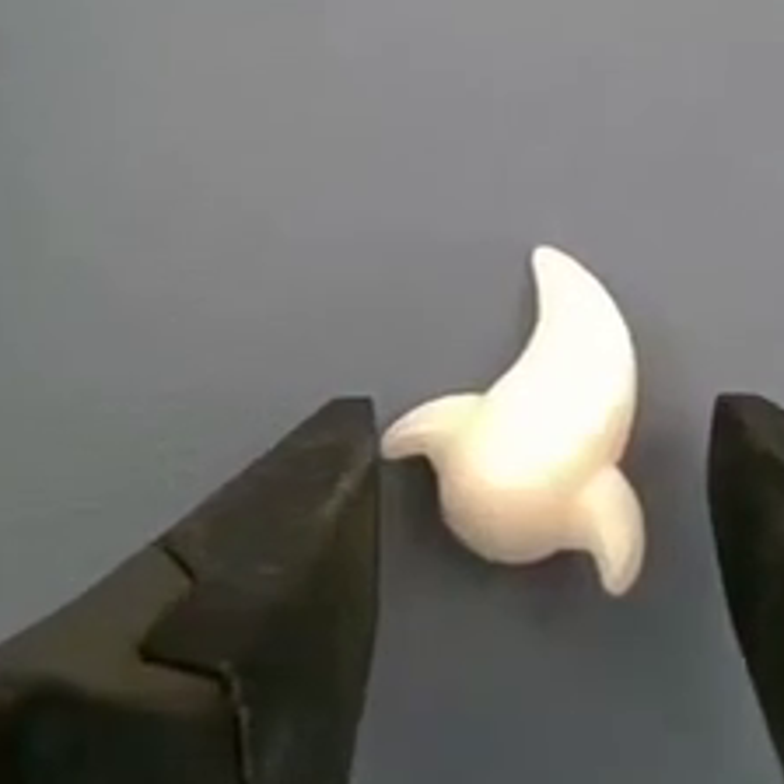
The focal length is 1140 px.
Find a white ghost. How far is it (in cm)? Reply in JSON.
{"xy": [519, 442], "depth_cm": 10.1}
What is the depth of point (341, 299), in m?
0.113
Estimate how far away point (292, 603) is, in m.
0.071
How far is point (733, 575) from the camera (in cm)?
9.9
